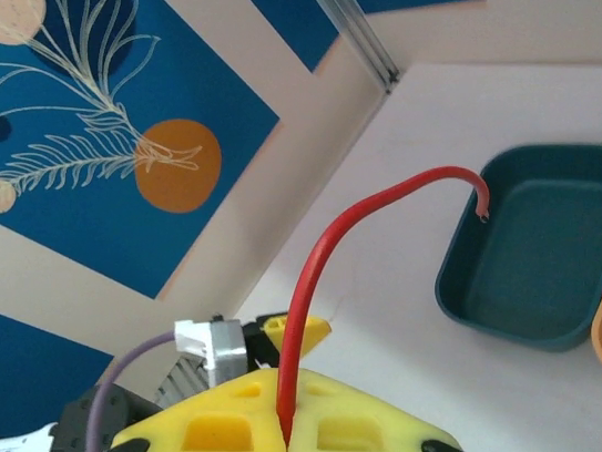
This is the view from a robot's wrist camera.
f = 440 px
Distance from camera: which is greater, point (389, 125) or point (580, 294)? point (389, 125)
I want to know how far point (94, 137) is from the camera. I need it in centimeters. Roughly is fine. roughly 64 centimeters
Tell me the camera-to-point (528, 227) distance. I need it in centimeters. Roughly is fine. roughly 57 centimeters
